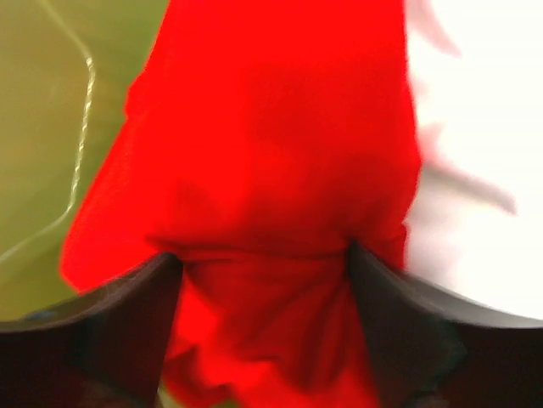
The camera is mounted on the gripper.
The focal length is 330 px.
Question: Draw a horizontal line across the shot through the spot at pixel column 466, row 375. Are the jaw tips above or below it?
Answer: The jaw tips appear above the spot at pixel column 466, row 375 in the shot.

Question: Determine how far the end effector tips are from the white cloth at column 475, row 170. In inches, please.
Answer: Close to 3.5 inches.

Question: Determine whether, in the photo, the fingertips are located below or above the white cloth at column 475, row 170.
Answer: The fingertips appear below the white cloth at column 475, row 170 in the photo.

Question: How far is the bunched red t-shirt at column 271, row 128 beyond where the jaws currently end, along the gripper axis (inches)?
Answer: 0.8 inches from the fingertips.

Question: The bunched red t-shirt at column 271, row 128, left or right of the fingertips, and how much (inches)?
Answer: Around 0.1 inches right.

